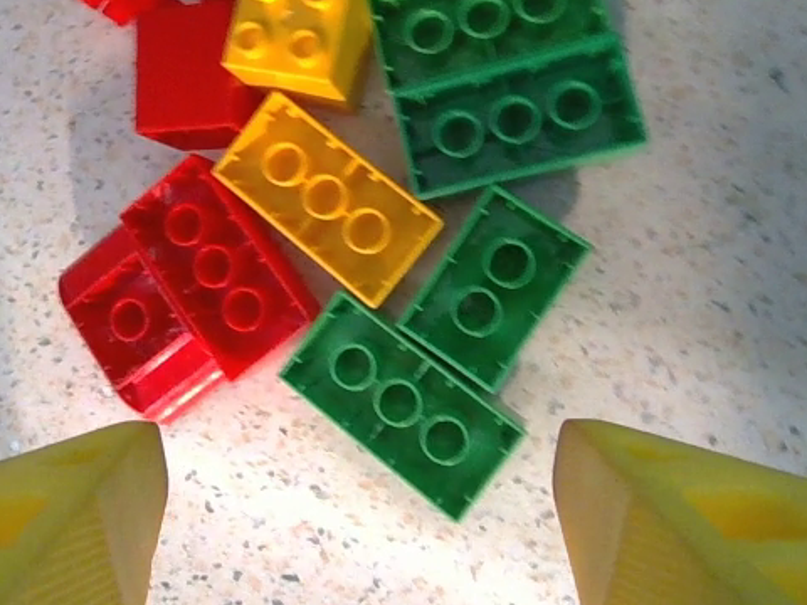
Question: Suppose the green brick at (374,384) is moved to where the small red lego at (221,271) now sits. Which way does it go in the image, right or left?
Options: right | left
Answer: left

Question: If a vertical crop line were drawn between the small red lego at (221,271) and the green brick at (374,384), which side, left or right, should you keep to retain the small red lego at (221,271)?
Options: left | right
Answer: left

